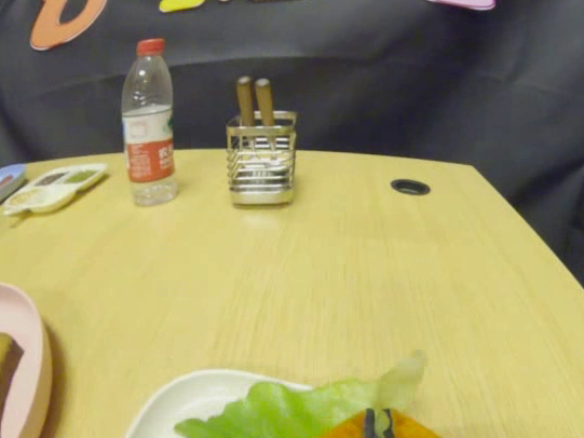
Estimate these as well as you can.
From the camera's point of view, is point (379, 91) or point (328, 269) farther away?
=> point (379, 91)
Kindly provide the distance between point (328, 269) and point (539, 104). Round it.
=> 65 centimeters
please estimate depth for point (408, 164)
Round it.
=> 60 centimeters
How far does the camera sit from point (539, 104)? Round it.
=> 58 centimeters
